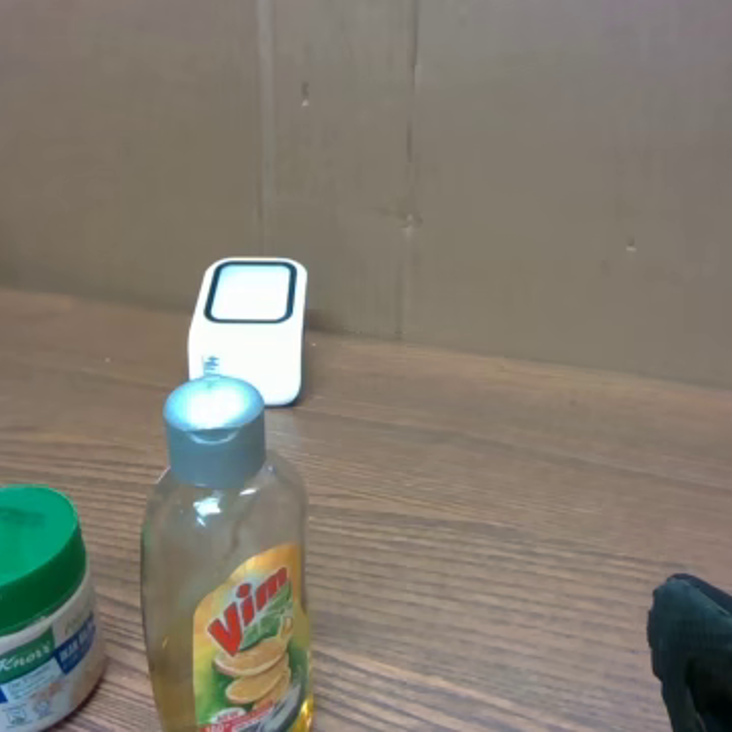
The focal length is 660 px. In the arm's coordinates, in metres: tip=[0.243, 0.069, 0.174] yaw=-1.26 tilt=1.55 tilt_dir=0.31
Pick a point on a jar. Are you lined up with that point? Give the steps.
Jar: pixel (5, 535)
Going straight down, the gripper lands: below the image
Gap right in the image ≈ -0.132 m
Gap up in the image ≈ 0.135 m
Image right, in the arm's axes = (cos(yaw), sin(yaw)) = (cos(-1.26), sin(-1.26)) = (0.306, -0.952)
Image up, in the arm's axes = (-sin(yaw), cos(yaw)) = (0.952, 0.306)
Move = gap right × image right + gap up × image up = -0.132 × (0.306, -0.952) + 0.135 × (0.952, 0.306) = (0.088, 0.167) m
New position = tip + move = (0.243, 0.069) + (0.088, 0.167) = (0.331, 0.236) m
Distance to move = √(0.088² + 0.167²) = 0.189 m
Lined up (within 0.02 m)? 0.189 ≥ 0.02, so no
